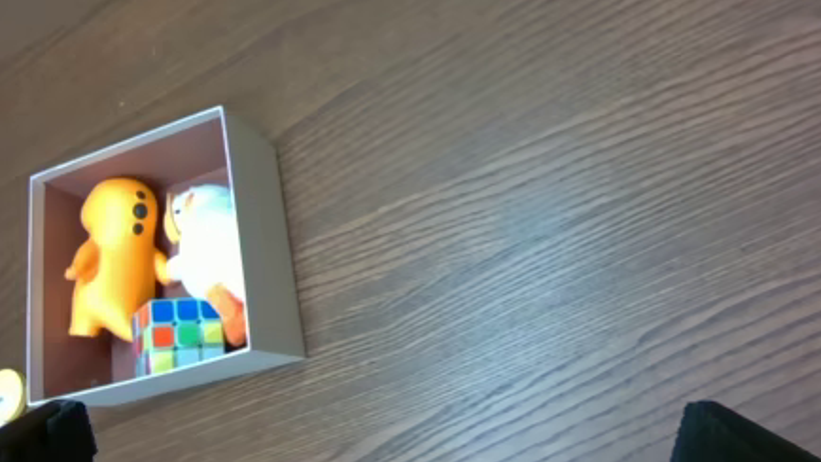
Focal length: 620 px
Which side of the fingers is the multicoloured plastic puzzle cube at pixel [178, 324] on, and how far over?

Approximately 15.1 cm to the left.

tcp to the multicoloured plastic puzzle cube at pixel [178, 324] along the approach axis, how far

The multicoloured plastic puzzle cube at pixel [178, 324] is 31.8 cm ahead.

